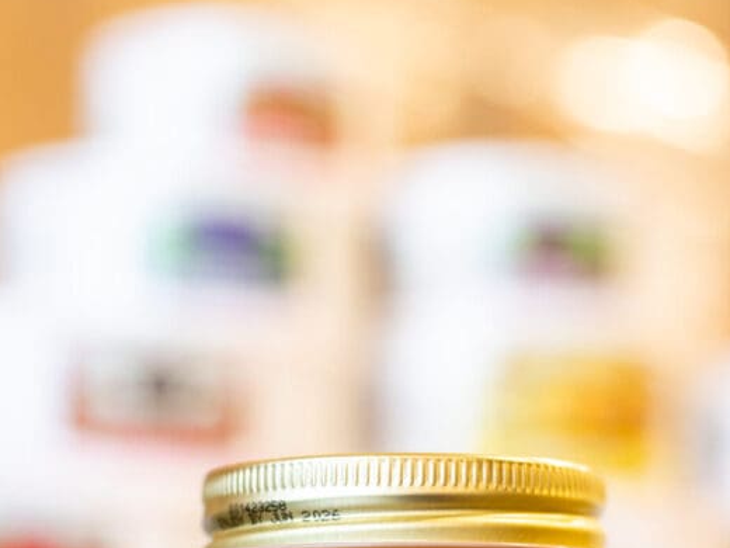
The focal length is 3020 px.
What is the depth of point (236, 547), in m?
0.542
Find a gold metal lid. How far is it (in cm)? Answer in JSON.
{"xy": [400, 505], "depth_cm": 52.6}
